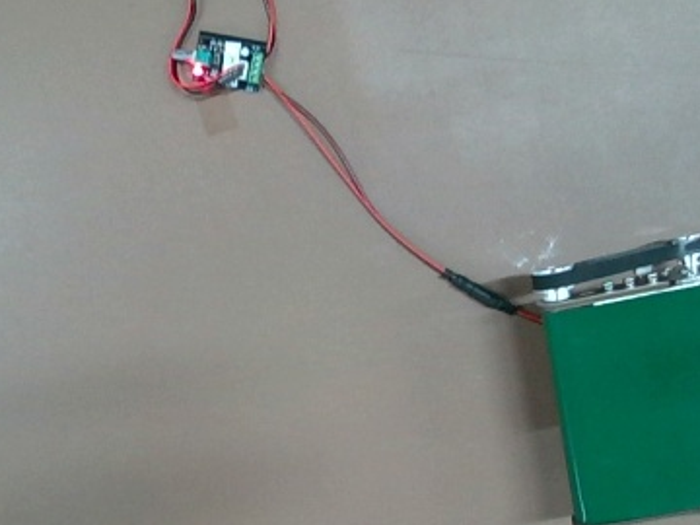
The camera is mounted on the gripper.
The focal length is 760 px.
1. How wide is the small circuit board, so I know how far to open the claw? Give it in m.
0.035 meters.
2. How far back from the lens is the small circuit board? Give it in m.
0.527 meters.
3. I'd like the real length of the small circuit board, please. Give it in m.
0.051 meters.
